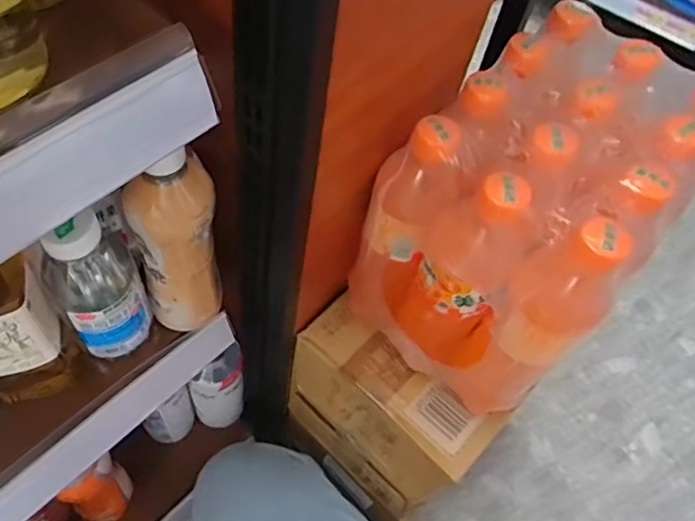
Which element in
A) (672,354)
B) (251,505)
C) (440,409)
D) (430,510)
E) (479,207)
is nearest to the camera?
(479,207)

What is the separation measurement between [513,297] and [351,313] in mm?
210

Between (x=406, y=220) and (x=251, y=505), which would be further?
(x=251, y=505)

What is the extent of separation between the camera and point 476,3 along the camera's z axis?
44.6cm

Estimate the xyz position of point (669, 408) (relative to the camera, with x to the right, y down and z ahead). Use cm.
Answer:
(52.3, 24.3, 108.7)

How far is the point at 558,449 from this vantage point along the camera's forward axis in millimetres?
1016

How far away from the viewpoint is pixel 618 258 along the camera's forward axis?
1.215ft

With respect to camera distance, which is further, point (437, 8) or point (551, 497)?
point (551, 497)

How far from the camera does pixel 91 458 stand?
0.549 m

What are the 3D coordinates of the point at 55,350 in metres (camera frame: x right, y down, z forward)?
(-0.220, 0.068, 0.411)

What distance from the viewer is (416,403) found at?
1.839ft

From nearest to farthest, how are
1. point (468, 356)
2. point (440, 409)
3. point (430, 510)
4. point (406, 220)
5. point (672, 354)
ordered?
point (406, 220) < point (468, 356) < point (440, 409) < point (430, 510) < point (672, 354)

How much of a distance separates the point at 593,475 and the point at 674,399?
0.702 feet

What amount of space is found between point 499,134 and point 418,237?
8.9cm

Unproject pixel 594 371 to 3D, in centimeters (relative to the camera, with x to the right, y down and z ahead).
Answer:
(41.5, 18.9, 110.3)

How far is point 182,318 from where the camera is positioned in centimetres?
49.1

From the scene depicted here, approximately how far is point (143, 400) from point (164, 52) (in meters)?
0.385

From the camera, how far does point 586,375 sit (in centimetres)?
109.5

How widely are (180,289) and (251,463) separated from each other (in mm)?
305

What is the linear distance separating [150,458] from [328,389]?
0.319 m

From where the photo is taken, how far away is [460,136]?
16.01 inches

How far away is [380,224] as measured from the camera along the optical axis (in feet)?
1.536
